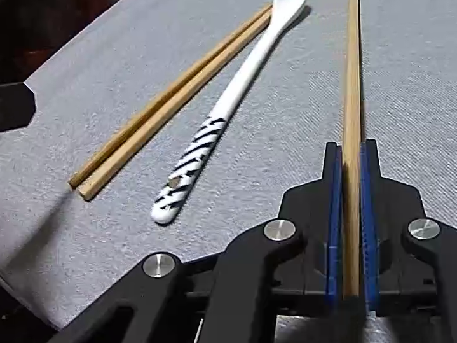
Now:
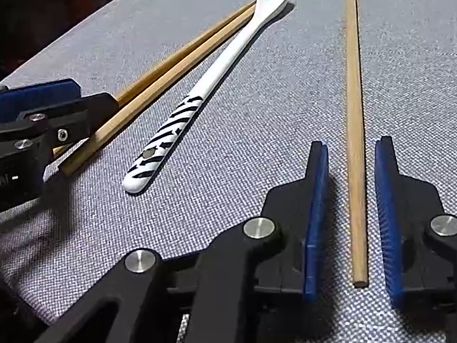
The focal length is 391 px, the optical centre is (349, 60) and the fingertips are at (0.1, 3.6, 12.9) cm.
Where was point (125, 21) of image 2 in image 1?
[138, 23]
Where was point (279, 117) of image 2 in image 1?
[304, 142]
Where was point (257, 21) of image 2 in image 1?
[274, 30]
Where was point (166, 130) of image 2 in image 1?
[190, 156]
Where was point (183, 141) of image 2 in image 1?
[208, 167]
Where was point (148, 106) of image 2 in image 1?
[168, 125]
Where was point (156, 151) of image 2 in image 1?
[181, 180]
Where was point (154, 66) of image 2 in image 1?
[171, 81]
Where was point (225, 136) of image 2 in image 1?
[250, 162]
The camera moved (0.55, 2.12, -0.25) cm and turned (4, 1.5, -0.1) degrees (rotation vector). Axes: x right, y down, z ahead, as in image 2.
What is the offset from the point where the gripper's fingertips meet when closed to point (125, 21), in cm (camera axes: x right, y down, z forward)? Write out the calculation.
Match in image 1: (138, 23)
Lens distortion: noticeable, but triangulation still works here
Corrected for the turn = (138, 23) rotated by (-4, -1.5, 0.1) degrees = (126, 50)
Disparity in y = 50 - 21 = 29 px
Pixels from centre = 50 - 60 = -10 px
Depth = (focal length * move down - pixels from centre * move ahead) / disparity = (391 * 2.12 - (-10) * (-0.25)) / 29 = (828.92 - 2.5) / 29 = 826.42 / 29 = 28.5 cm
Right of the camera ≈ -18.5 cm
Down from the camera ≈ -3.1 cm
Offset = (right, down, depth) - fingertips = (-18.5, -3.1, 28.5) - (0.1, 3.6, 12.9) = (-18.6, -6.7, 15.6) cm
Would the fingertips close on that exact spot? no
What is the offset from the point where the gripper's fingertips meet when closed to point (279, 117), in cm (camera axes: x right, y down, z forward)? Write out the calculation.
Match in image 1: (304, 142)
Lens distortion: small
Corrected for the turn = (304, 142) rotated by (-4, -1.5, 0.1) degrees = (293, 171)
Disparity in y = 171 - 117 = 54 px
Pixels from centre = 171 - 60 = 111 px
Depth = (focal length * move down - pixels from centre * move ahead) / disparity = (391 * 2.12 - 111 * (-0.25)) / 54 = (828.92 - (-27.75)) / 54 = 856.67 / 54 = 15.9 cm
Right of the camera = (x - centre x) * depth / focal length = (279 - 349) * 15.9 / 391 = -2.8 cm
Down from the camera = (y - centre y) * depth / focal length = (117 - 60) * 15.9 / 391 = 2.3 cm
Offset = (right, down, depth) - fingertips = (-2.8, 2.3, 15.9) - (0.1, 3.6, 12.9) = (-2.9, -1.3, 3.0) cm
Would the fingertips close on that exact spot? no
